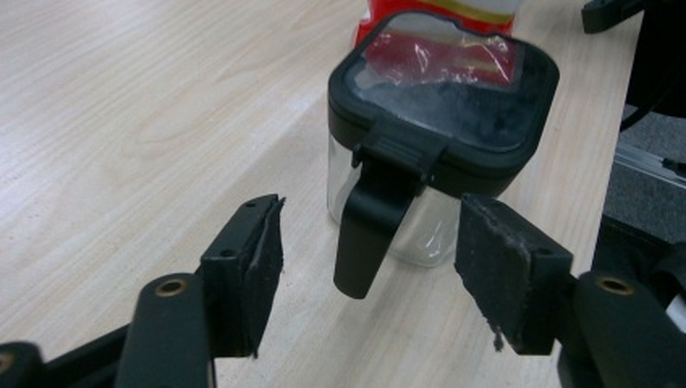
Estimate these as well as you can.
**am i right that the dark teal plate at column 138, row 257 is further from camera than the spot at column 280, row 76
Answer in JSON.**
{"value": null}

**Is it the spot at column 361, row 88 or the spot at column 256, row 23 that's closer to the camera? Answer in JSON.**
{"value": "spot at column 361, row 88"}

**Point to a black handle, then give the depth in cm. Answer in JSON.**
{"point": [368, 231], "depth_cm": 11.6}

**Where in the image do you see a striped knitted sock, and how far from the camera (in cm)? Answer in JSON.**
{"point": null, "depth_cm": null}

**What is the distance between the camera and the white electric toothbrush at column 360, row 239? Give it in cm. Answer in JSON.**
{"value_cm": null}

